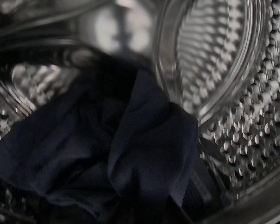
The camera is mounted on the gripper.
As seen in the photo, which lies farther from the camera: the spot at pixel [150, 61] or the spot at pixel [85, 9]? Use a full sentence.
Seen from the camera, of the spot at pixel [150, 61] and the spot at pixel [85, 9] the further one is the spot at pixel [150, 61].
how far away is the spot at pixel [257, 74] from the camera in this shot
(Unit: meters) Use a full sentence.
The picture puts the spot at pixel [257, 74] at a depth of 0.189 metres.
0.09 metres — is the spot at pixel [67, 74] closer than that to the camera? Answer yes or no.
no
How far away does the spot at pixel [147, 67] sit from the point where this was shot? (Unit: meters) Use a full sentence.
In camera coordinates, the spot at pixel [147, 67] has a depth of 0.179 metres.
What's the range from the camera to the spot at pixel [97, 65]? (Unit: meters) Use a full sentence.
The distance from the camera to the spot at pixel [97, 65] is 0.173 metres.
